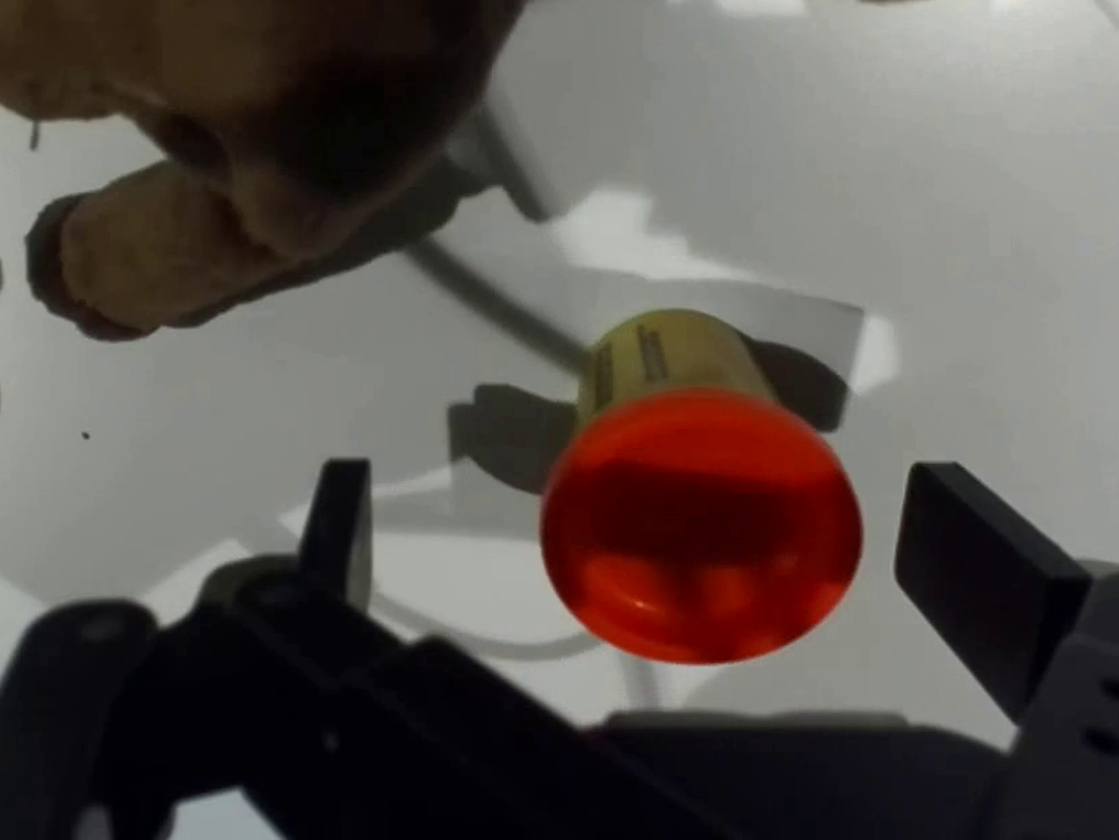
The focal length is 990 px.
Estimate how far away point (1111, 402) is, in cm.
20.2
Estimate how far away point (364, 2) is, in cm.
11.0
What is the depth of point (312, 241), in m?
0.122
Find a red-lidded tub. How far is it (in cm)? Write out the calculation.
Pixel: (702, 529)
Edges: (561, 600), (794, 413)
Size in pixels = sqrt((794 - 561)^2 + (600 - 413)^2) = 299 px
True size ≈ 5.1 cm
Depth = focal length * true size / size in pixels = 990 * 5.1 / 299 = 16.9 cm
